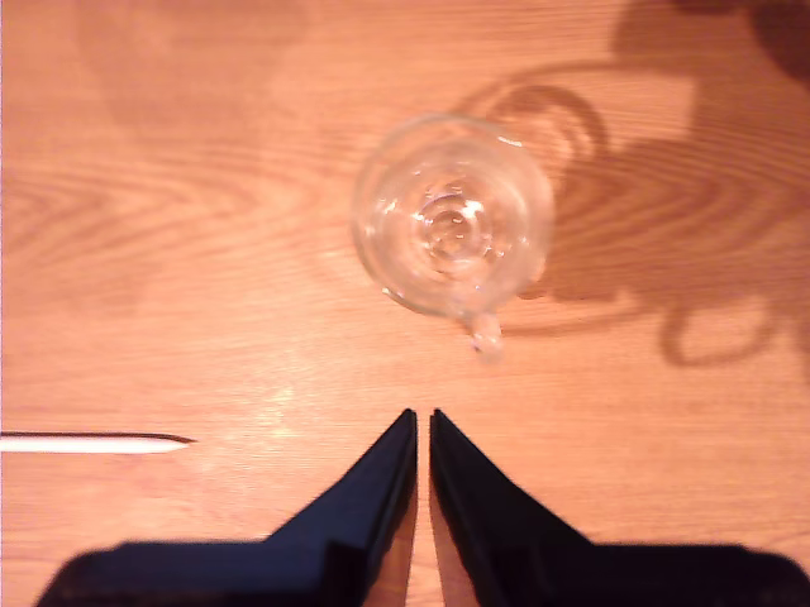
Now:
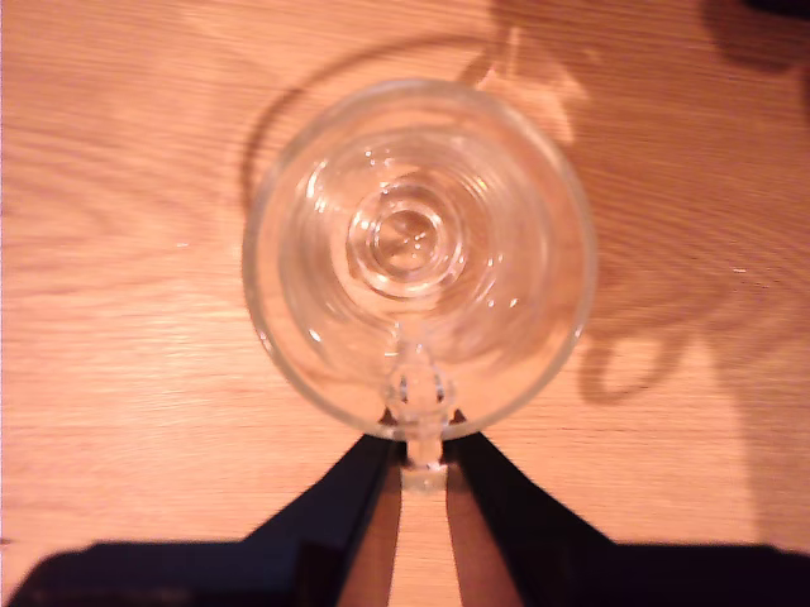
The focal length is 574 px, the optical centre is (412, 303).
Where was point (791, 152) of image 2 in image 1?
[754, 69]
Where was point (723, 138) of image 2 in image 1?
[695, 68]
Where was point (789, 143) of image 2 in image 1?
[751, 63]
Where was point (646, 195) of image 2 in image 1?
[639, 120]
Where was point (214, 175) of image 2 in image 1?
[318, 155]
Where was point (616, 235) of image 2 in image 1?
[621, 155]
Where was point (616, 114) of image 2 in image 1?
[605, 64]
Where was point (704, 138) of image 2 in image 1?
[679, 70]
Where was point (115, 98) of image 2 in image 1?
[250, 113]
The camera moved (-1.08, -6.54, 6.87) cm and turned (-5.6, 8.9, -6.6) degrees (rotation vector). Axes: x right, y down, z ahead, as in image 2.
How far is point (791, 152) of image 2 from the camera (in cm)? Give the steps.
Same point in image 1: (754, 69)
Lens distortion: small
With the camera's turn undone = (754, 69) rotated by (5.6, -8.9, 6.6) degrees = (680, 58)
Disparity in x = 680 − 791 = -111 px
Pixels from centre = 680 − 412 = 268 px
Depth = (focal length × move right − pixels from centre × move ahead) / disparity = (574 × (-1.08) − 268 × 6.87) / (-111) = (-619.92 − 1841.16) / (-111) = -2461.08 / (-111) = 22.2 cm
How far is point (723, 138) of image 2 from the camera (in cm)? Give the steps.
Same point in image 1: (695, 68)
Lens distortion: small
With the camera's turn undone = (695, 68) rotated by (5.6, -8.9, 6.6) degrees = (628, 47)
Disparity in x = 628 − 723 = -95 px
Pixels from centre = 628 − 412 = 216 px
Depth = (focal length × move right − pixels from centre × move ahead) / disparity = (574 × (-1.08) − 216 × 6.87) / (-95) = (-619.92 − 1483.92) / (-95) = -2103.84 / (-95) = 22.1 cm
